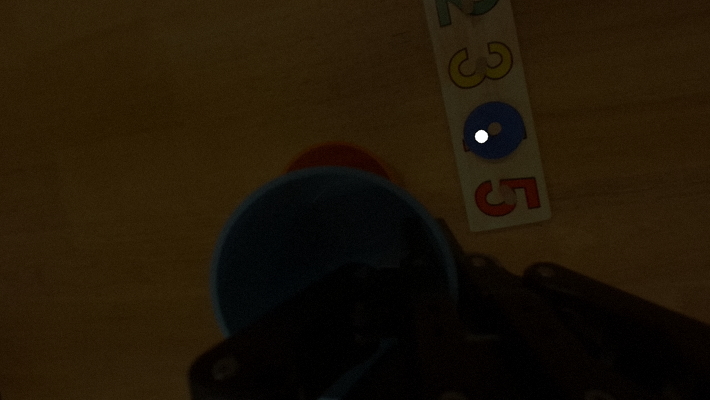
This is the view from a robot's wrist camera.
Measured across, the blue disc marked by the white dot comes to 3.9cm.
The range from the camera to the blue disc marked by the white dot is 27.3cm.
